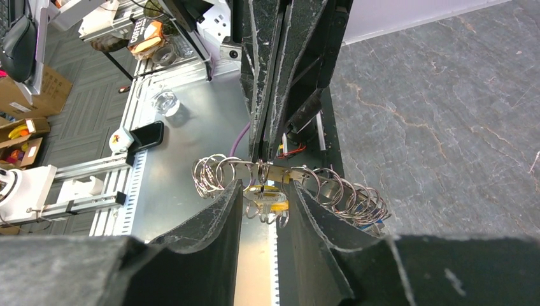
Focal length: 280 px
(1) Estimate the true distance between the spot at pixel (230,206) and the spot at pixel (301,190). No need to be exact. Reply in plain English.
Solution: ~35 mm
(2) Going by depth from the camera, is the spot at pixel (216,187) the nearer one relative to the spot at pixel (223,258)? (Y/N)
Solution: N
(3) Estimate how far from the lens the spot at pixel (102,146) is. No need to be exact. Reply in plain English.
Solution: Estimated at 2046 mm.
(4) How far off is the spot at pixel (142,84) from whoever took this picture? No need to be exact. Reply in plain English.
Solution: About 886 mm.
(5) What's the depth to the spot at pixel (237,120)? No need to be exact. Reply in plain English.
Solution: Roughly 689 mm.
